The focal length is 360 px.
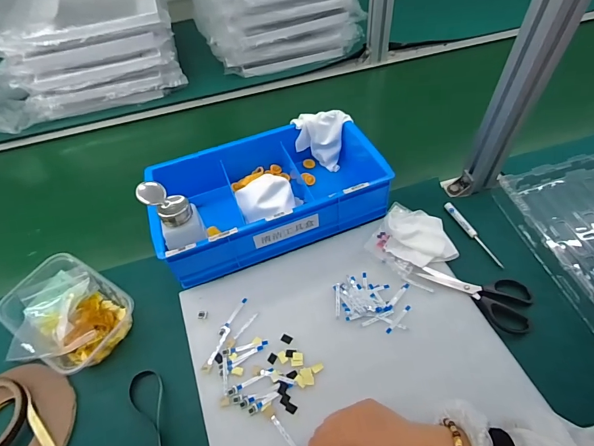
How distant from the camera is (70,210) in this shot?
930mm

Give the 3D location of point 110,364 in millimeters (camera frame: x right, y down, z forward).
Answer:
(-252, 192, 499)

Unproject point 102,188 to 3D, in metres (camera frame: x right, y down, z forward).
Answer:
(-0.496, -0.089, 0.938)

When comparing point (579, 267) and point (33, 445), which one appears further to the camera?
point (579, 267)

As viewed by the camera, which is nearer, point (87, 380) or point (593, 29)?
point (87, 380)

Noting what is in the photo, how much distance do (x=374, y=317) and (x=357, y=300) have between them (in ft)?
0.106

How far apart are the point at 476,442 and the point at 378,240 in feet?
0.933

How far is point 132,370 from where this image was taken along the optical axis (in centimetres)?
48.5

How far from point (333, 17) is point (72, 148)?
69.6cm

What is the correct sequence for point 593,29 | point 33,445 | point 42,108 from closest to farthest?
1. point 33,445
2. point 42,108
3. point 593,29

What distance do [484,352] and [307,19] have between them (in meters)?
0.746

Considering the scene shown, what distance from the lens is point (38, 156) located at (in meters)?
0.873

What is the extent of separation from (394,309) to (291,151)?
0.332m

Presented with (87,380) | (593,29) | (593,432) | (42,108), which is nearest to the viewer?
(593,432)

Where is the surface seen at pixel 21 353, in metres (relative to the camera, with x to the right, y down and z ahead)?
(-0.336, 0.159, 0.453)

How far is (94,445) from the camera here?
439 mm

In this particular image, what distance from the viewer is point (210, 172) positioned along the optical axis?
0.627 m

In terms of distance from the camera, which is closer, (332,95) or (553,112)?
(332,95)

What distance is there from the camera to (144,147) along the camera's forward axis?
3.042ft

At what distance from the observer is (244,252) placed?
0.533 metres

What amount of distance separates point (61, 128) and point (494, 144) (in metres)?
0.910

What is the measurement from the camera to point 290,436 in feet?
1.362

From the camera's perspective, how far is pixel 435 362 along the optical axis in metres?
0.442
